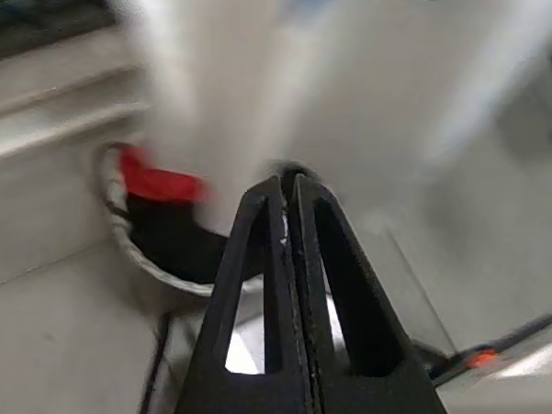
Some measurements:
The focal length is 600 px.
Input: which is nearer, the spot at pixel (1, 132) or the spot at pixel (430, 293)
Output: The spot at pixel (1, 132).
Input: Depth of the spot at pixel (499, 287) from the viewer?
Output: ~146.6 centimetres.
Input: what's the real distance the spot at pixel (124, 47) to the spot at pixel (61, 52)
Output: ~11.9 centimetres.
Input: What's the range from the camera to the spot at pixel (124, 47)?
Output: ~114.3 centimetres.
Input: In this picture, how far from the camera is the spot at pixel (178, 323)?
Output: ~126.2 centimetres.
Input: distance camera the spot at pixel (61, 52)
Output: ~111.4 centimetres.
Input: Measure the spot at pixel (1, 132) to the spot at pixel (430, 293), straight line.
Output: ~98.7 centimetres.
Input: In this picture, how far from the camera is the spot at pixel (96, 64)?
Output: ~112.9 centimetres.
